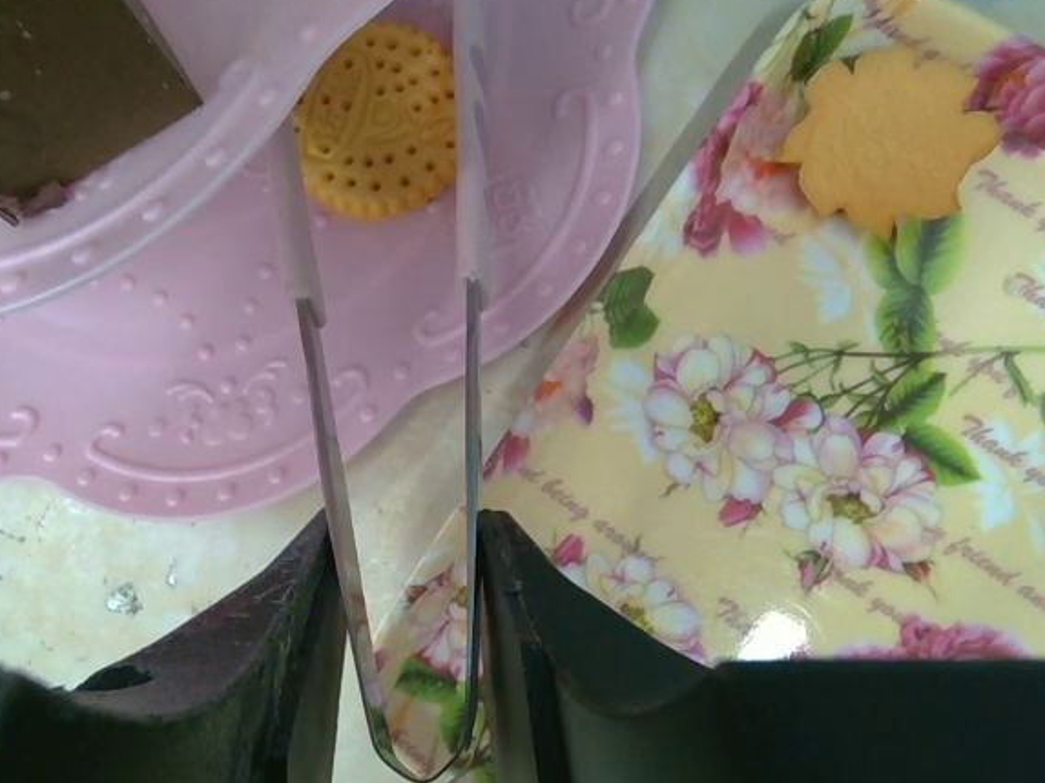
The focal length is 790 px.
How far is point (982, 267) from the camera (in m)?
0.183
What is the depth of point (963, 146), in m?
0.173
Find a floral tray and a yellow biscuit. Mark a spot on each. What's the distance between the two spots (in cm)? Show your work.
Floral tray: pixel (892, 424), depth ~ 18.2 cm
Yellow biscuit: pixel (887, 141), depth ~ 17.5 cm
Offset across the image ~ 6.4 cm
Depth offset = 18.2 - 17.5 = 0.7 cm
Straight-line distance = sqrt(offset across the image**2 + depth offset**2) = sqrt(6.4**2 + 0.7**2) = 6.4 cm
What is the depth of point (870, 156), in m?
0.176
